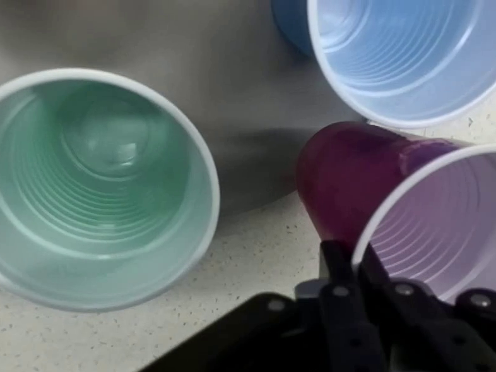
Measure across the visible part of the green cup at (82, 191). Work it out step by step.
Real span ≈ 9.1 cm
Endpoints: (82, 69), (82, 311)
Span in the image = 311 − 69 = 242 px
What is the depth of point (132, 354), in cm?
34.5
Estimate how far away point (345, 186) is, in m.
0.185
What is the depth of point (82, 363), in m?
0.341
